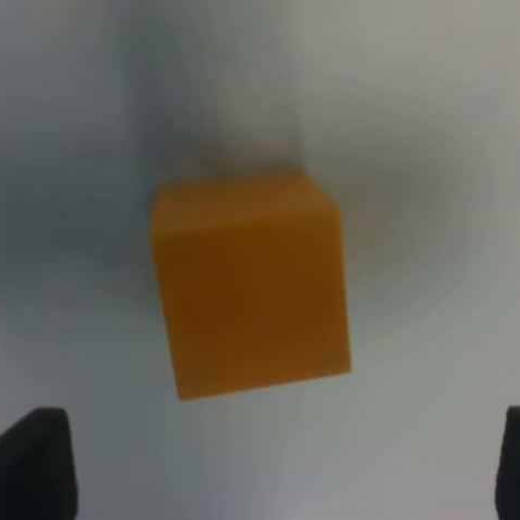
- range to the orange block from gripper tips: 3.6 centimeters.
